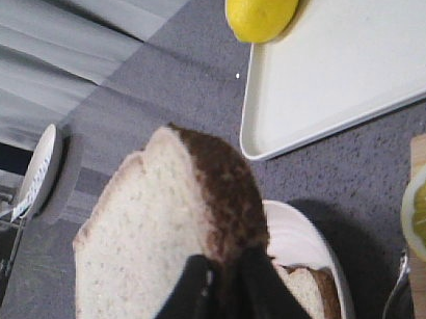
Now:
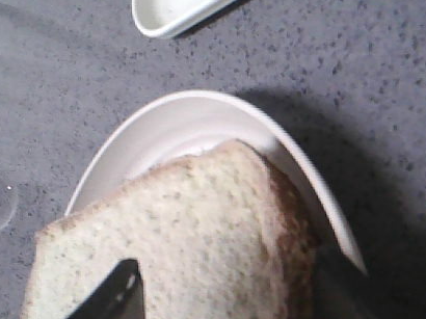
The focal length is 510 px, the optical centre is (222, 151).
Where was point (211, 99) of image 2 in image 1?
[283, 207]
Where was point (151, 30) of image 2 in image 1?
[251, 156]
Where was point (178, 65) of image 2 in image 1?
[266, 177]
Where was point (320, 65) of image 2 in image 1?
[345, 191]
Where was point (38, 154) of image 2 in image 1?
hidden
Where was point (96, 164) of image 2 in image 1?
hidden
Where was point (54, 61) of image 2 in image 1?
hidden
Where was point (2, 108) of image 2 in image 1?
hidden
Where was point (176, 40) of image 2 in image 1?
[266, 161]
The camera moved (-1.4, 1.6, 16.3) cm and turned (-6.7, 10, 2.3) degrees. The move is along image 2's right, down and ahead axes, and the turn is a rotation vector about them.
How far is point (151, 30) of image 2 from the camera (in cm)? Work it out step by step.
In image 1: (251, 156)
Lens distortion: small
Without the rotation = (251, 156) rotated by (6.7, -10, -2.3) degrees = (160, 97)
Parallax in y = 97 - 30 = 67 px
Pixels from centre = 97 - 151 = -54 px
Depth = (focal length * move down - pixels from centre * move ahead) / parallax = (510 * 1.6 - (-54) * 16.3) / 67 = (816 - (-880.2)) / 67 = 1696.2 / 67 = 25.3 cm
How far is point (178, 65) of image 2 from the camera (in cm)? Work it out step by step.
In image 1: (266, 177)
Lens distortion: small
Without the rotation = (266, 177) rotated by (6.7, -10, -2.3) degrees = (176, 117)
Parallax in y = 117 - 65 = 52 px
Pixels from centre = 117 - 151 = -34 px
Depth = (focal length * move down - pixels from centre * move ahead) / parallax = (510 * 1.6 - (-34) * 16.3) / 52 = (816 - (-554.2)) / 52 = 1370.2 / 52 = 26.4 cm
